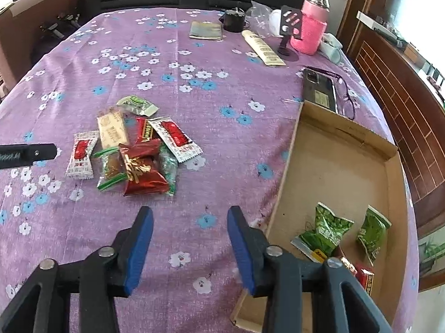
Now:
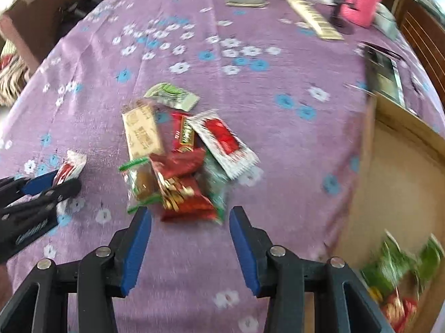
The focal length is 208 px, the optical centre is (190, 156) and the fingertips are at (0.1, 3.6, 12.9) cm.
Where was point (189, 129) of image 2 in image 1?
[149, 128]
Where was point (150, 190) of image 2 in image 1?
[117, 170]
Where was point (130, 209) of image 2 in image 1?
[100, 187]
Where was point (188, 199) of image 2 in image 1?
[147, 174]
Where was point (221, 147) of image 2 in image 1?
[173, 141]
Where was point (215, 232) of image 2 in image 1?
[168, 204]
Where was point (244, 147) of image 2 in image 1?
[191, 142]
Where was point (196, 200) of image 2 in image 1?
[153, 175]
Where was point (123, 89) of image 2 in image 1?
[98, 100]
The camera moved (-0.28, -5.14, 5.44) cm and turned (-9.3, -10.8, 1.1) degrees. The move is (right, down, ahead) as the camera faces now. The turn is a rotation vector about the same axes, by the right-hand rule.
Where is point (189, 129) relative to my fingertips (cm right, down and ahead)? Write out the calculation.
Match in image 1: (149, 128)
Lens distortion: small
With the camera's turn undone = (149, 128) rotated by (9.3, 10.8, -1.1) degrees = (187, 94)
Shift in y = 94 − 129 = -35 px
Pixels from centre = 94 − 156 = -62 px
Depth = (focal length × move down − pixels from centre × move ahead) / shift = (208 × (-5.14) − (-62) × 5.44) / (-35) = (-1069.12 − (-337.28)) / (-35) = -731.84 / (-35) = 20.9 cm
Right of the camera = (x − centre x) × depth / focal length = (189 − 190) × 20.9 / 208 = -0.1 cm
Down from the camera = (y − centre y) × depth / focal length = (129 − 156) × 20.9 / 208 = -2.7 cm
Offset = (right, down, depth) − fingertips = (-0.1, -2.7, 20.9) − (0.1, 3.6, 12.9) = (-0.2, -6.3, 8.0) cm
Is that point where the fingertips would close? no
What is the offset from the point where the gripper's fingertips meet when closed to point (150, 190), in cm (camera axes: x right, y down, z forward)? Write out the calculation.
Match in image 1: (117, 170)
Lens distortion: small
With the camera's turn undone = (117, 170) rotated by (9.3, 10.8, -1.1) degrees = (159, 137)
Shift in y = 137 − 190 = -53 px
Pixels from centre = 137 − 156 = -19 px
Depth = (focal length × move down − pixels from centre × move ahead) / shift = (208 × (-5.14) − (-19) × 5.44) / (-53) = (-1069.12 − (-103.36)) / (-53) = -965.76 / (-53) = 18.2 cm
Right of the camera = (x − centre x) × depth / focal length = (150 − 190) × 18.2 / 208 = -3.5 cm
Down from the camera = (y − centre y) × depth / focal length = (190 − 156) × 18.2 / 208 = 3.0 cm
Offset = (right, down, depth) − fingertips = (-3.5, 3.0, 18.2) − (0.1, 3.6, 12.9) = (-3.6, -0.6, 5.3) cm
Is that point where the fingertips would close? no
